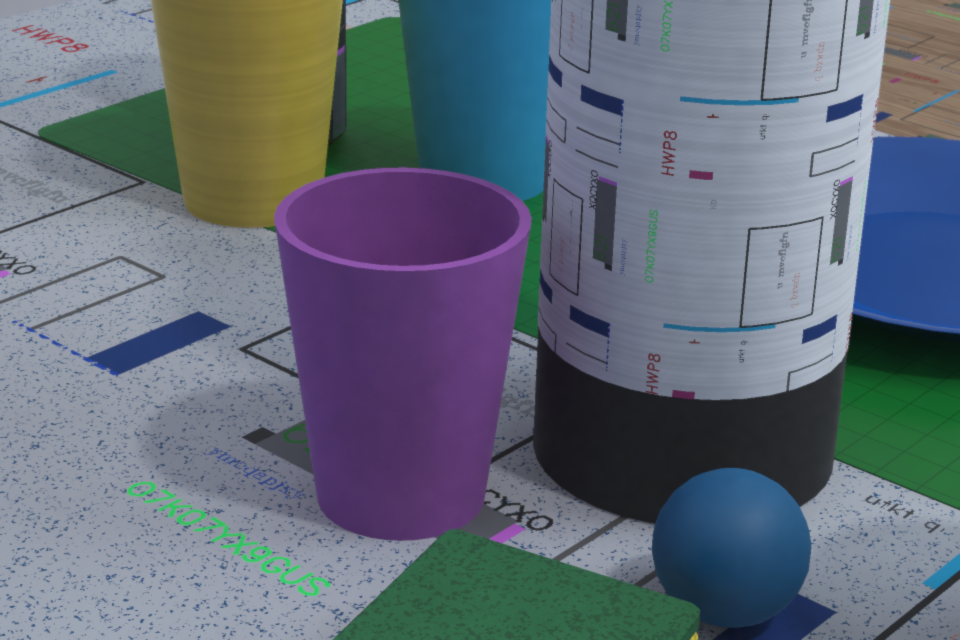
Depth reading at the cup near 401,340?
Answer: 49.7 centimetres or so.
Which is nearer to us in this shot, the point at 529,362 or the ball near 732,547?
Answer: That would be the ball near 732,547.
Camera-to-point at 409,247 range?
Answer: About 55.0 centimetres.
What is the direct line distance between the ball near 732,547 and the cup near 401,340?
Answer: Best guess: 9.7 centimetres.
